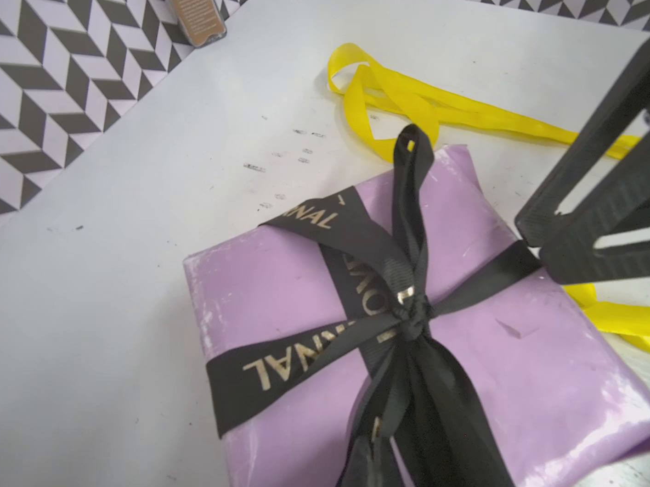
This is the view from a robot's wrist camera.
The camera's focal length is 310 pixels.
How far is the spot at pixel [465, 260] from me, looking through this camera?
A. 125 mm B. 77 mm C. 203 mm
A
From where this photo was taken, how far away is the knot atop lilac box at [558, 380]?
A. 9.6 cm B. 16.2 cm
A
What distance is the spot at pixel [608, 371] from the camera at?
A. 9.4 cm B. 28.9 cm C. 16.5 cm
A
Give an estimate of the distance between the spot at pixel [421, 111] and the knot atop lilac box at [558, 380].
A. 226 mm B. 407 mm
A
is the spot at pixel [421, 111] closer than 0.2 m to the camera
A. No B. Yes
A
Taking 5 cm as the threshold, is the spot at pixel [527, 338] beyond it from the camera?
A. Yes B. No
A
